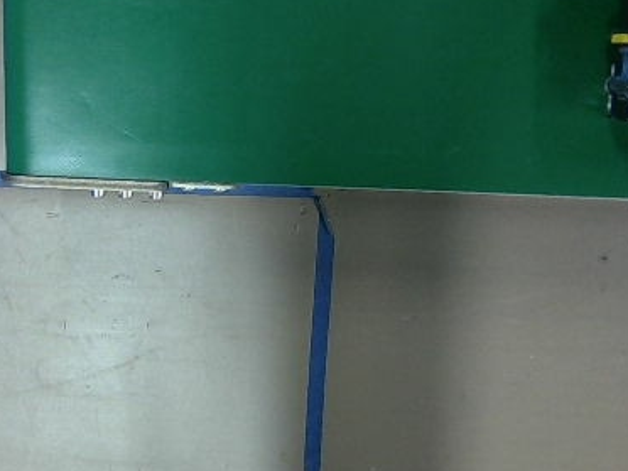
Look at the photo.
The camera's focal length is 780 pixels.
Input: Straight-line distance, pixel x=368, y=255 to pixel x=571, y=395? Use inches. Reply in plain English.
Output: The vector from pixel x=368, y=255 to pixel x=571, y=395 has a length of 5.9 in.
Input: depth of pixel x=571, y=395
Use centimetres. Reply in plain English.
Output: In this image, the depth of pixel x=571, y=395 is roughly 48.5 cm.
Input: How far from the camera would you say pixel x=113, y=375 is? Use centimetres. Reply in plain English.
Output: Pixel x=113, y=375 sits 45.9 cm from the camera.
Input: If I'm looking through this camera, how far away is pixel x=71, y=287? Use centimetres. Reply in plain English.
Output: Pixel x=71, y=287 appears at a camera distance of 44.7 cm.
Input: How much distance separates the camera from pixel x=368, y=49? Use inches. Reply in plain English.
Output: Measured from the camera, pixel x=368, y=49 is 14.7 in away.
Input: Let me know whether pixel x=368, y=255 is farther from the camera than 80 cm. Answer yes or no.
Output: No.
